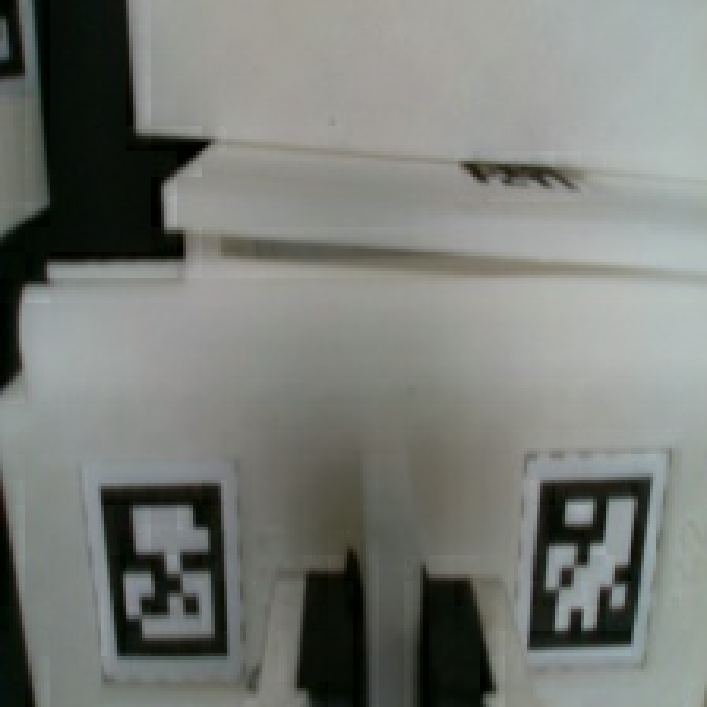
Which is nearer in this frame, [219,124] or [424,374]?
[424,374]

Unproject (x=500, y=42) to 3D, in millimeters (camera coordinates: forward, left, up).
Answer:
(96, -27, 33)

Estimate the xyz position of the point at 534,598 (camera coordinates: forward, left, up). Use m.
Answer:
(0.084, -0.030, -0.024)

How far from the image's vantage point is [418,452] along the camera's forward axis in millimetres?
79

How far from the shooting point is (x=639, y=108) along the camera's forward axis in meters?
0.099

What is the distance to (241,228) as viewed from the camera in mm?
78

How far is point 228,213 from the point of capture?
7.7cm

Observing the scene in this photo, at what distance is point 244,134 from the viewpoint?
9.8 cm

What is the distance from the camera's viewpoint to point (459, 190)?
0.089m

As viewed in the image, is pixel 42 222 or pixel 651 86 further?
pixel 42 222

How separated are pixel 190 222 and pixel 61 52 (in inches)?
2.91

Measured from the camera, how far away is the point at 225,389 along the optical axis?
77 mm

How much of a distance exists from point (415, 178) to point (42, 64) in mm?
96

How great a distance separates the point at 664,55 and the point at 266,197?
3.08 inches

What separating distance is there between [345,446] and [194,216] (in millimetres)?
31

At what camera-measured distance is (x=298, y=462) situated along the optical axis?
0.260ft

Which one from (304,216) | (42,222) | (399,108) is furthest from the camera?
(42,222)

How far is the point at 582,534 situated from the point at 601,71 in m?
0.051

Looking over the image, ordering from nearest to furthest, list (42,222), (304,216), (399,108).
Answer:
(304,216) < (399,108) < (42,222)

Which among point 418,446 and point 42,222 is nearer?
point 418,446

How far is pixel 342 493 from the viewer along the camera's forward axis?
3.15 inches

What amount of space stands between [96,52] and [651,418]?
0.130m

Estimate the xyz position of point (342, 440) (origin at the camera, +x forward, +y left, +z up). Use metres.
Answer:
(0.079, 0.003, -0.008)
